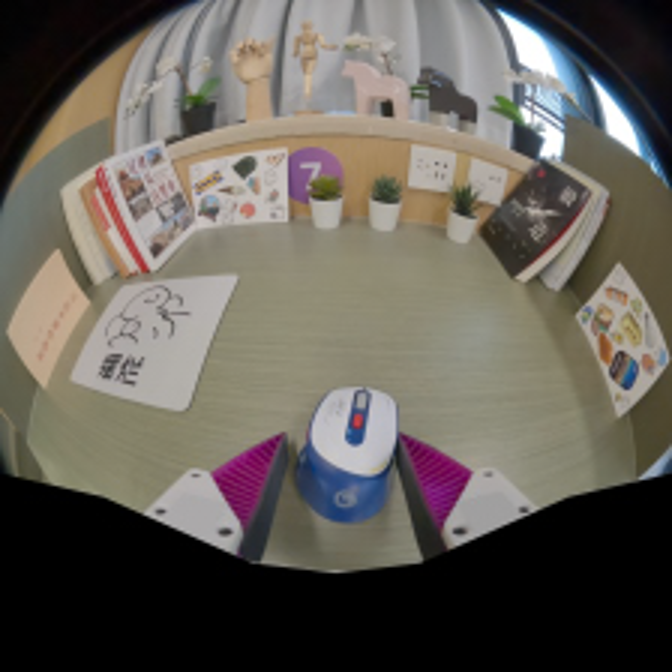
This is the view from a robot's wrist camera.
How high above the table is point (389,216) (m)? It's 0.03 m up.
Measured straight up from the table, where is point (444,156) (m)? It's 0.15 m up.
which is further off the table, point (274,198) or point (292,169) Point (292,169) is higher.
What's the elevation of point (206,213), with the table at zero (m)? Its height is 0.03 m.
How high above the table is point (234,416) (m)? Its height is 0.00 m.
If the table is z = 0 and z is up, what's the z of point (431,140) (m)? Its height is 0.18 m.
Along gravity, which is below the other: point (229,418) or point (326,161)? It's point (229,418).
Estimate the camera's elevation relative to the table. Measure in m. The camera is at 0.21 m.
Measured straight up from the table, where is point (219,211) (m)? It's 0.03 m up.
